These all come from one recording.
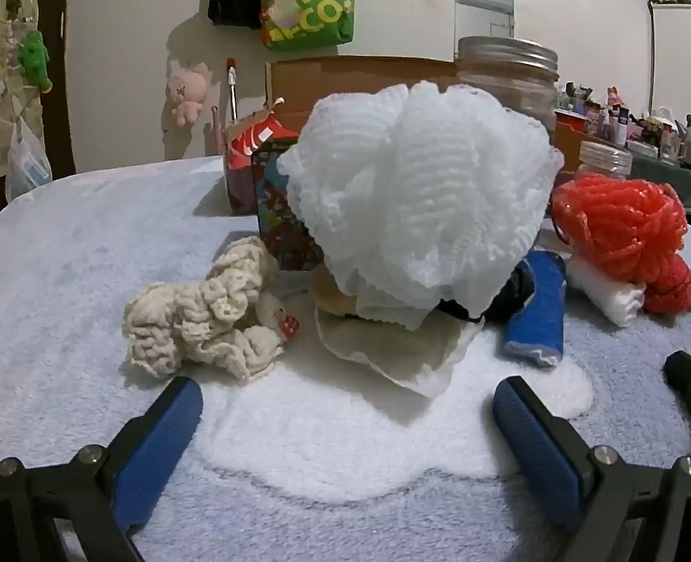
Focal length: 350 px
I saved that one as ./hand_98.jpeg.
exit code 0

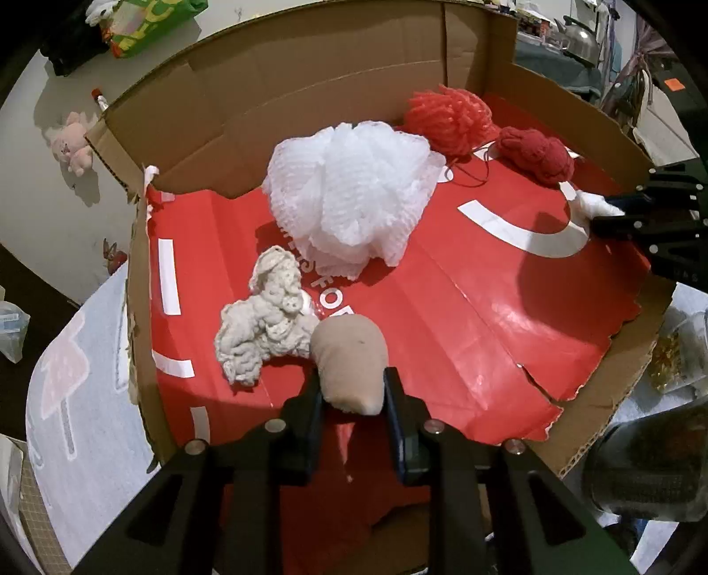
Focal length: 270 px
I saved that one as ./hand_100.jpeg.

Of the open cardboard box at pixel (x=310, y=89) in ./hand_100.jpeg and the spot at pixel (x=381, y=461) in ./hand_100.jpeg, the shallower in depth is the spot at pixel (x=381, y=461) in ./hand_100.jpeg.
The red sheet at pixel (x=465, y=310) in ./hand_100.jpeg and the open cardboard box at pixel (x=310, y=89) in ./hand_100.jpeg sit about 0.194 meters from each other.
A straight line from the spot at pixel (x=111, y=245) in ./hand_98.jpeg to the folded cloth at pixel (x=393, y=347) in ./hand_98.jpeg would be 0.213 meters long.
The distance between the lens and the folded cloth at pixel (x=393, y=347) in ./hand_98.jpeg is 0.123 meters.
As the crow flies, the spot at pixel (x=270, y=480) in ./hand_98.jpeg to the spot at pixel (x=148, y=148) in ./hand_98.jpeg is 1.613 meters.
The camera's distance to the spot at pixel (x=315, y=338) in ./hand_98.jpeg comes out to 0.137 meters.
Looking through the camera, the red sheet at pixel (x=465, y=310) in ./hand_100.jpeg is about 0.137 meters away.
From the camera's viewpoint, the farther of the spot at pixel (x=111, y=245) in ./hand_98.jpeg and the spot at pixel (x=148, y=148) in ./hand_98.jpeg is the spot at pixel (x=148, y=148) in ./hand_98.jpeg.
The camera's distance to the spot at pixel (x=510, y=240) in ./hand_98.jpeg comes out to 0.091 meters.
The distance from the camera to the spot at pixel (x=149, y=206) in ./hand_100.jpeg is 0.125 meters.
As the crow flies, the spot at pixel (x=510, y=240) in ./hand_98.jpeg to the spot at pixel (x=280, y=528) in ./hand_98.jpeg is 0.098 meters.
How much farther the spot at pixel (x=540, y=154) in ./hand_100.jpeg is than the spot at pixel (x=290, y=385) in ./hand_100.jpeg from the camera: 0.031 meters.
